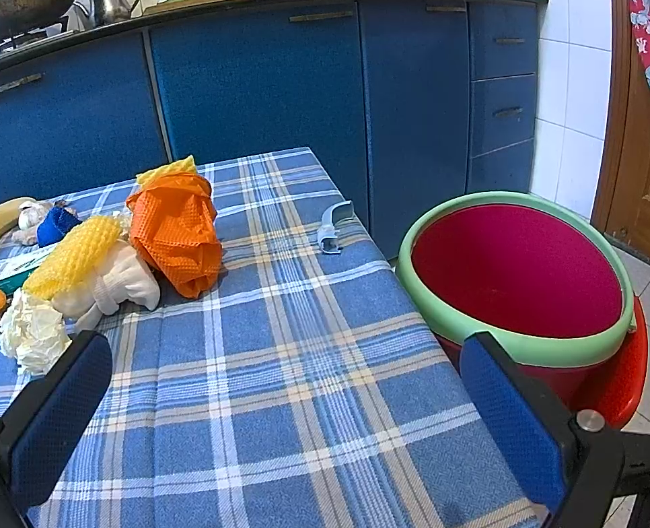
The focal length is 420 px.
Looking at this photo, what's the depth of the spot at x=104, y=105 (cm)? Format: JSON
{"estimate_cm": 64.1}
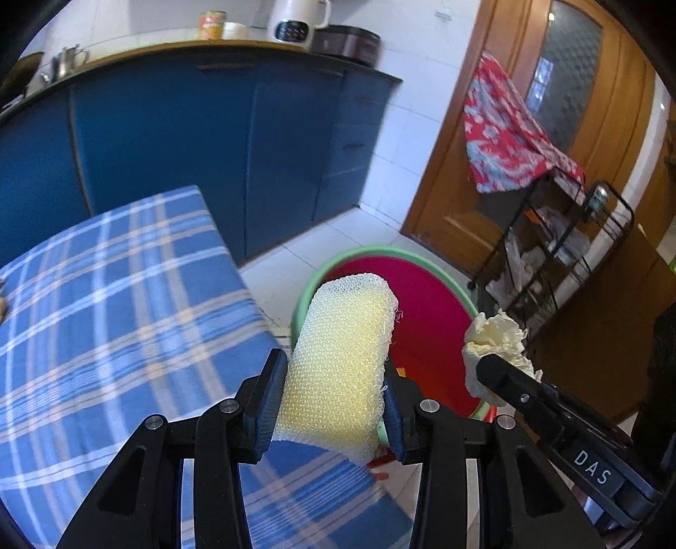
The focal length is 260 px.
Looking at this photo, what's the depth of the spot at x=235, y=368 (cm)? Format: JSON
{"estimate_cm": 17.6}
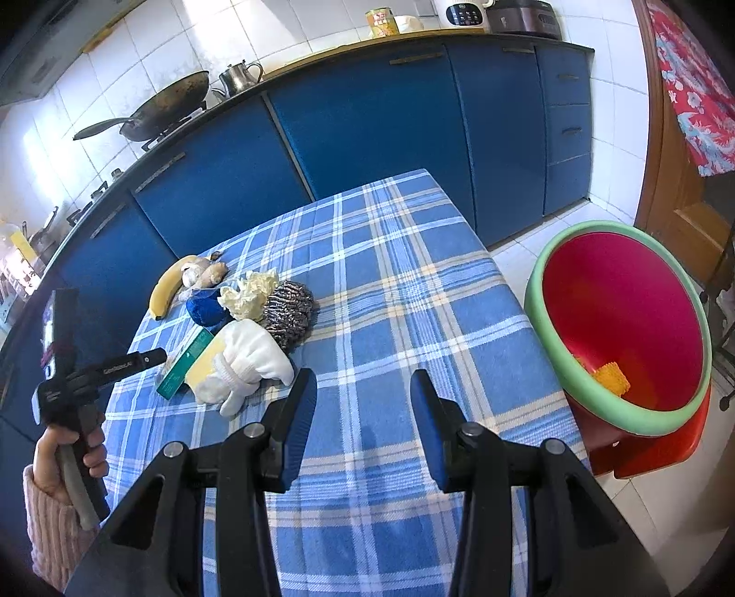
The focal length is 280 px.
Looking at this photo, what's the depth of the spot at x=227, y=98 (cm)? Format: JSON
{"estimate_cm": 41.9}
